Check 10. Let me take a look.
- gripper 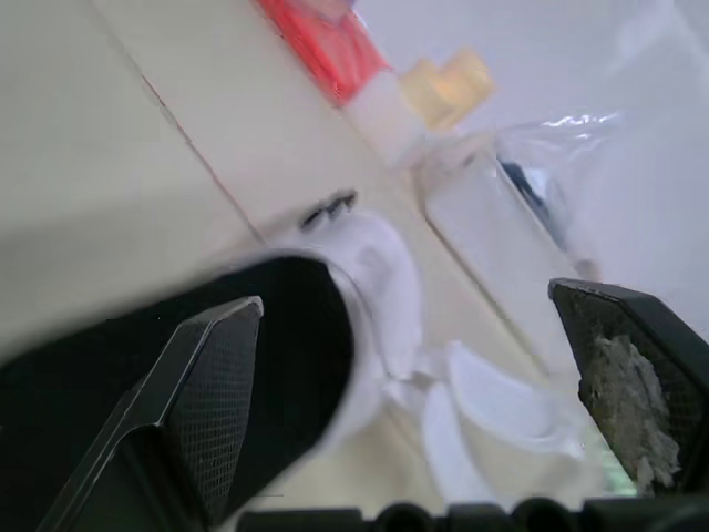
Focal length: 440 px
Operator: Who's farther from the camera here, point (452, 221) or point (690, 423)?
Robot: Point (452, 221).
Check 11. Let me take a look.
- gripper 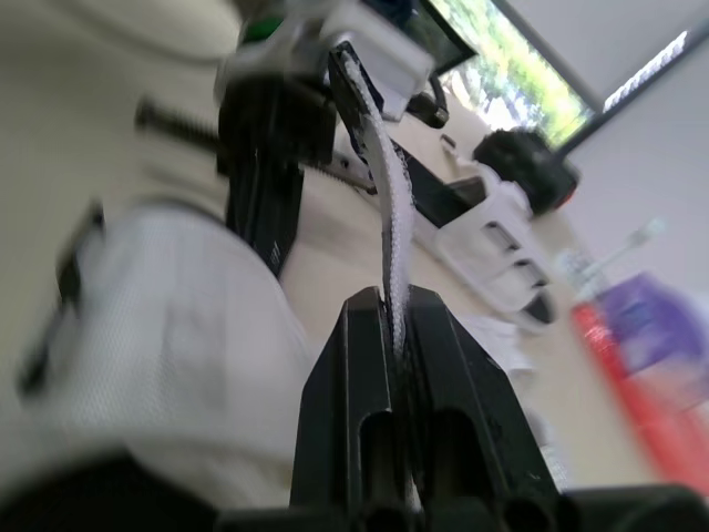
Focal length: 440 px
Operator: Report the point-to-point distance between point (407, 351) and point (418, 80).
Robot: Approximately 5.8 in.
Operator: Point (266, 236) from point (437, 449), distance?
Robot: Approximately 6.5 in.
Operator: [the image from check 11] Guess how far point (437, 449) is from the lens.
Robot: Approximately 2.5 in.
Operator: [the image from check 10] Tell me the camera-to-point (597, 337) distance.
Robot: Approximately 3.2 in.
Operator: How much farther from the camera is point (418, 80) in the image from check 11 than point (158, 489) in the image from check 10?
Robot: 4.8 in.
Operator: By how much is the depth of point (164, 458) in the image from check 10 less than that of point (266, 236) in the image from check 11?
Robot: 5.9 in.
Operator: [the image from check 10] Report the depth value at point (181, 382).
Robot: Approximately 2.6 in.
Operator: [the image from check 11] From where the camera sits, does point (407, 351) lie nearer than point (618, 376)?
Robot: Yes.
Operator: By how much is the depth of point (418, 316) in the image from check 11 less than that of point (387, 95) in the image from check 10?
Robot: 14.6 in.
